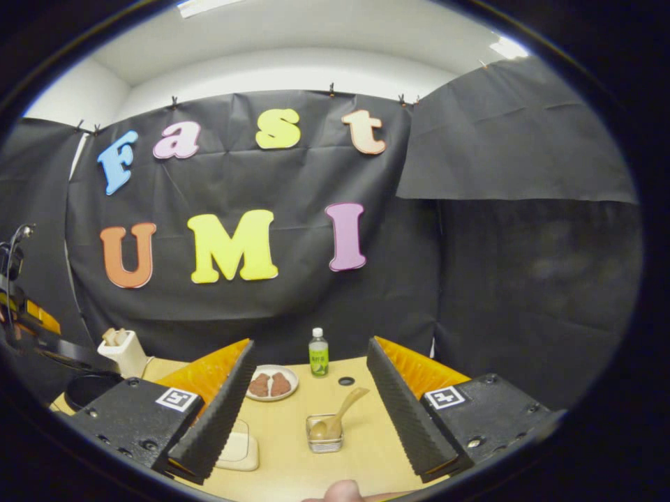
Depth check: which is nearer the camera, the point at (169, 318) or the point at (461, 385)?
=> Going with the point at (461, 385).
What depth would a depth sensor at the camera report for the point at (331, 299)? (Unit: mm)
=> 933 millimeters or so.
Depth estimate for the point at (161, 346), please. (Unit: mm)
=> About 688 millimeters.
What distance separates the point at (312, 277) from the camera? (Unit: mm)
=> Approximately 901 millimeters.
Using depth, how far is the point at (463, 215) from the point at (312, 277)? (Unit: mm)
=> Somewhere around 722 millimeters.
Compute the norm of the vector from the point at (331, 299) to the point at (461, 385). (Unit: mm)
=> About 884 millimeters.
